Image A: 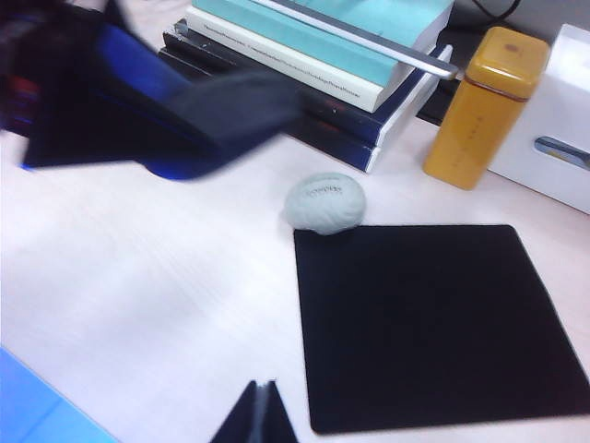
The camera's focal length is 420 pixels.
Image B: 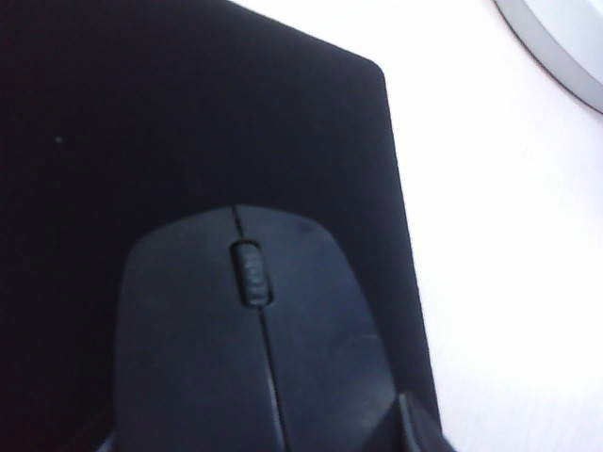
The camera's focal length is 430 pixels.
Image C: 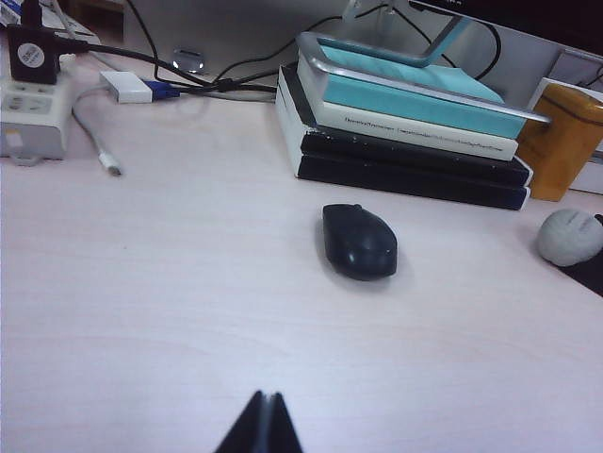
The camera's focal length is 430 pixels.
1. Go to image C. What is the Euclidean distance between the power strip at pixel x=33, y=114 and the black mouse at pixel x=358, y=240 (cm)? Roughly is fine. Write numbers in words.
Twenty-nine centimetres.
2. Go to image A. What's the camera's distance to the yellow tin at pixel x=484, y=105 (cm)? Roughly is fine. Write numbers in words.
Thirty-eight centimetres.
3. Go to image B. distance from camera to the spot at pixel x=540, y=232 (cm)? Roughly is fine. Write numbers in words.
Twenty-two centimetres.
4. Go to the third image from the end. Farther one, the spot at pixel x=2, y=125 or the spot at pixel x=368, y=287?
The spot at pixel x=368, y=287.
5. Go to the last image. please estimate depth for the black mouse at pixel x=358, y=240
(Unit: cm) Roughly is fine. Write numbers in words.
Thirty-four centimetres.
